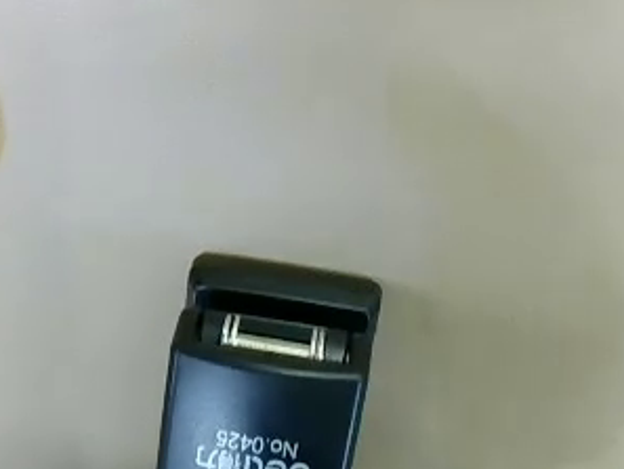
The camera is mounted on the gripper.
Could you estimate how far the surface at (x=188, y=255) is from the camera (cm)?
Around 14.1 cm.
How far is the surface at (x=263, y=276) from where the picture was taken (cm)?
Around 13.1 cm.
Report the depth value at the surface at (x=366, y=242). Answer in cm.
Around 13.5 cm.
For the log: distance between the surface at (x=38, y=102) and the surface at (x=366, y=242) (cm)?
Around 6.5 cm.
What distance separates the surface at (x=38, y=102) from the camera (cm)?
Around 13.5 cm.
Roughly how far is the surface at (x=263, y=276) from the surface at (x=188, y=255) in the actual scene (cm)?
Around 1.8 cm.
